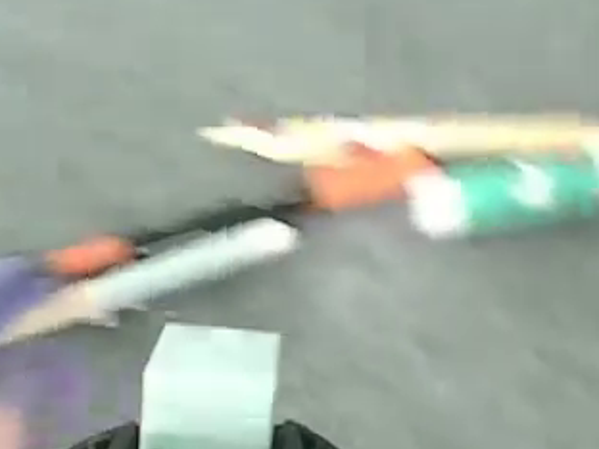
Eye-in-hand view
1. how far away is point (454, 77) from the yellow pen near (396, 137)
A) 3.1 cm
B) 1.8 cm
A) 3.1 cm
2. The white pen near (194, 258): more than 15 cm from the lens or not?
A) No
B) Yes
B) Yes
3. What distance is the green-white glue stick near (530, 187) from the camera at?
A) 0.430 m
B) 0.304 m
B) 0.304 m
